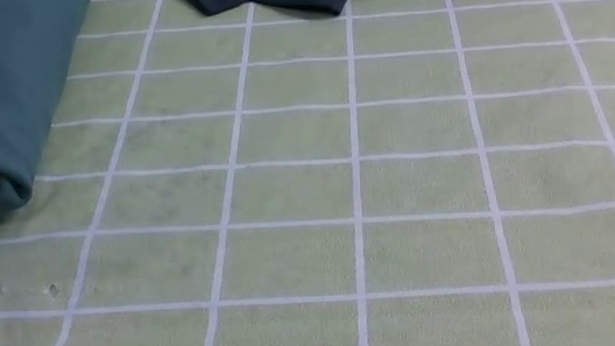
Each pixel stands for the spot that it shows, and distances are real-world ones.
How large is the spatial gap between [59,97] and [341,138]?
126 millimetres

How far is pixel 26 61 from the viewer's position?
405 mm

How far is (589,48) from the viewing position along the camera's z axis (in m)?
0.425

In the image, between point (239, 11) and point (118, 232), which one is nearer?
point (118, 232)

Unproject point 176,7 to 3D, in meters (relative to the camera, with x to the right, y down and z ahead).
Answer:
(-0.062, -0.078, 0.495)

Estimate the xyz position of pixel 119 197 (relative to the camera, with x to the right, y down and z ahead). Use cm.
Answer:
(-6.7, 0.9, 37.7)

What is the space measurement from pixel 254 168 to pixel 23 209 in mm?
84

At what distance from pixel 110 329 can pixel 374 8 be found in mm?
213

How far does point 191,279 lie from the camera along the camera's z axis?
338mm

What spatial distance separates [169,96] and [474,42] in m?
0.128

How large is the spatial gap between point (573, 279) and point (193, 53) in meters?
0.206

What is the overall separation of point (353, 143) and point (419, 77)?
51mm

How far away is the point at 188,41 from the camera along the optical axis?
18.40 inches

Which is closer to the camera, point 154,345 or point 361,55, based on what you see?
point 154,345

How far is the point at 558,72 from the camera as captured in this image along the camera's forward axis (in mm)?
413

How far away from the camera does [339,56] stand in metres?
0.441

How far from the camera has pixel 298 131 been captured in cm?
40.0

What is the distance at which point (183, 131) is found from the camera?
408mm

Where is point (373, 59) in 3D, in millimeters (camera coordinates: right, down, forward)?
(27, -47, 437)

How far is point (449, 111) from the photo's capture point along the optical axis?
1.314 feet

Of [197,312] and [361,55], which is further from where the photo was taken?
[361,55]
